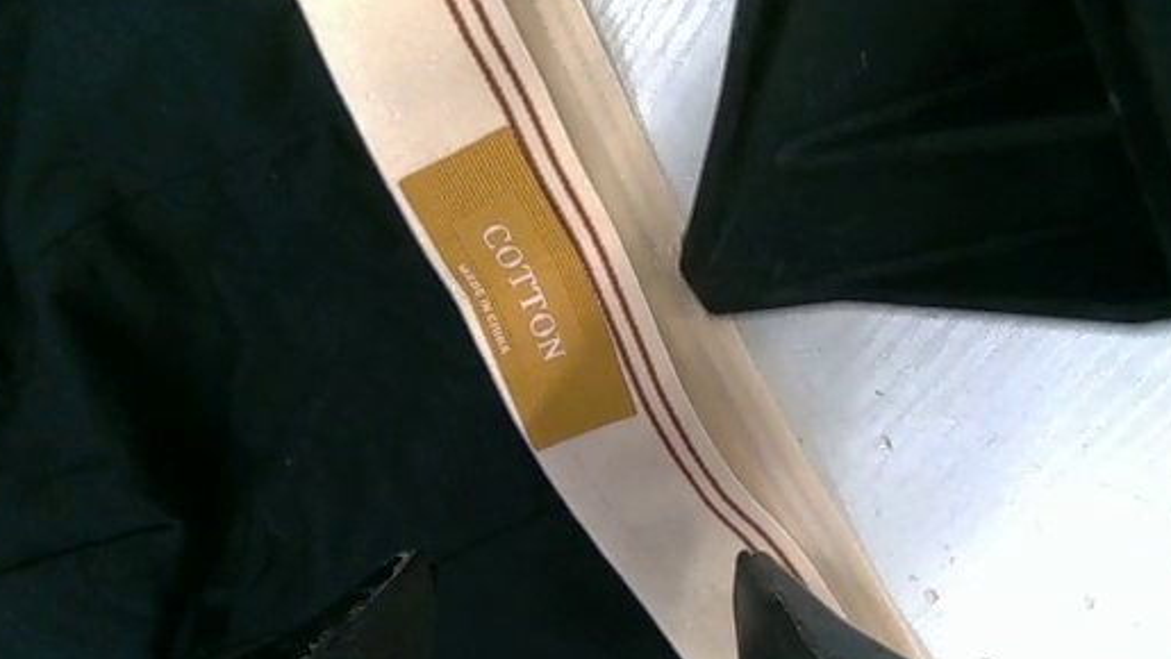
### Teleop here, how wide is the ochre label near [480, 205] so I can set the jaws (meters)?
Approx. 0.022 m.

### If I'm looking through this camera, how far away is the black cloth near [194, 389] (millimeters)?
Approx. 174 mm.

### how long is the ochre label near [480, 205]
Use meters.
Approx. 0.055 m.

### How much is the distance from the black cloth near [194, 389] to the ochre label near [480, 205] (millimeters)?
Approx. 70 mm.

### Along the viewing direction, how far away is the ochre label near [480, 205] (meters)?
Approx. 0.156 m.

